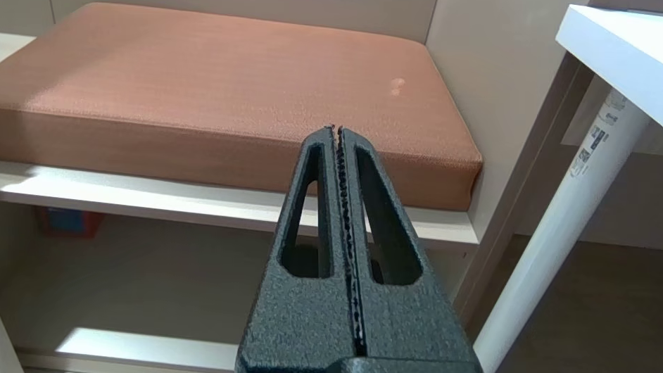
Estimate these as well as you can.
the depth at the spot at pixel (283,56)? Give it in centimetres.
From the viewpoint of this photo, the spot at pixel (283,56) is 72.6 centimetres away.
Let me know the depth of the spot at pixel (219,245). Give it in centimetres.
The spot at pixel (219,245) has a depth from the camera of 92.6 centimetres.
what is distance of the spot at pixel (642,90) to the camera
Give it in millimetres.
The distance between the lens and the spot at pixel (642,90) is 321 millimetres.
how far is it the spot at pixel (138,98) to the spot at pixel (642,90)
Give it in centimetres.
Measured point to point, the spot at pixel (138,98) and the spot at pixel (642,90) are 52.0 centimetres apart.
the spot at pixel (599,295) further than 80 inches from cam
nope
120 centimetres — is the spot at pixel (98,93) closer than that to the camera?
yep
